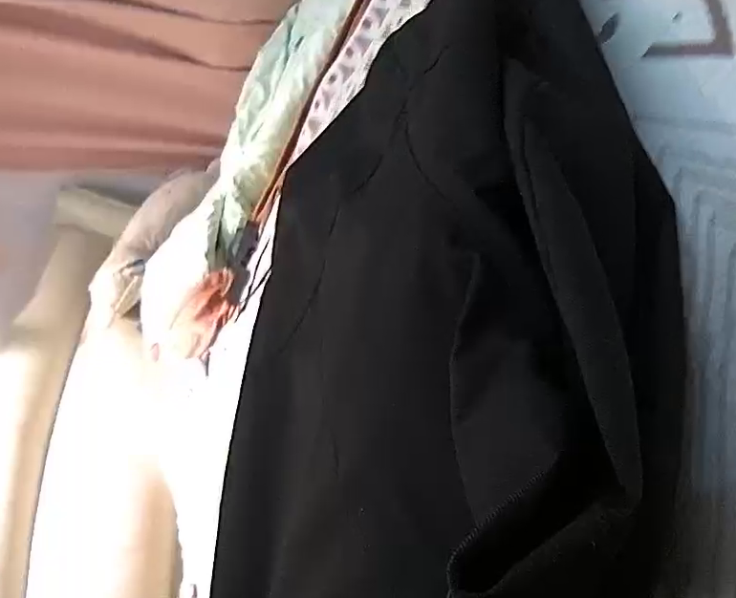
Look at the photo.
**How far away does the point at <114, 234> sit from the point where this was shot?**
1858 mm

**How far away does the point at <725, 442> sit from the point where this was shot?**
110 mm

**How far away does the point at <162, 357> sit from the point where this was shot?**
1296 mm

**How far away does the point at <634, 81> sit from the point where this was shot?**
184 mm

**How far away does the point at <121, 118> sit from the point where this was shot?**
1669 mm

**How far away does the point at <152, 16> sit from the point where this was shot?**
1360 mm

